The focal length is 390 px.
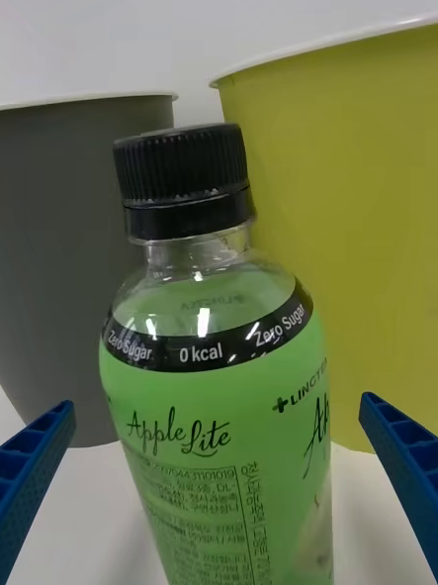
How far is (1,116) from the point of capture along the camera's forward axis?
0.179 metres

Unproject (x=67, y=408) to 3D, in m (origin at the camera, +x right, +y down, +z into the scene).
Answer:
(-0.057, 0.043, 0.144)

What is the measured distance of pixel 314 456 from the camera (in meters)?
0.103

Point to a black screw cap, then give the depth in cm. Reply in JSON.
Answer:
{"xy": [185, 179], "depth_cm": 8.3}

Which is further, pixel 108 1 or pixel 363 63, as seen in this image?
pixel 108 1

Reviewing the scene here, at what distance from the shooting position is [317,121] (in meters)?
0.164

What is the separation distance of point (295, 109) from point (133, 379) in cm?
13.8

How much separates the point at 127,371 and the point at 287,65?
0.141m

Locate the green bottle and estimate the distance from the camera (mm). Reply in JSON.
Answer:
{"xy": [220, 392], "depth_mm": 82}

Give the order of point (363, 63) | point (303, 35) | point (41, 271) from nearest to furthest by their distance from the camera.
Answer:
point (363, 63)
point (41, 271)
point (303, 35)

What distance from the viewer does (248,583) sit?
0.111m

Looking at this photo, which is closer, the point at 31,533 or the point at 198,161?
the point at 198,161

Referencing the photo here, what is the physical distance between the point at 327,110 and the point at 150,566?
0.239 m

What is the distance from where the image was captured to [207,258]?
3.57 inches

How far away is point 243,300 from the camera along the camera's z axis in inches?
3.50

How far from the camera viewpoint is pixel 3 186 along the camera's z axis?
0.196 metres

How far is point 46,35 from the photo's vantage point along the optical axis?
31.9 centimetres

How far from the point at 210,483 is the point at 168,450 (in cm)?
1.3

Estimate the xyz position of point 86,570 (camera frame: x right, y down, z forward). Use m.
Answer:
(-0.071, 0.150, 0.205)
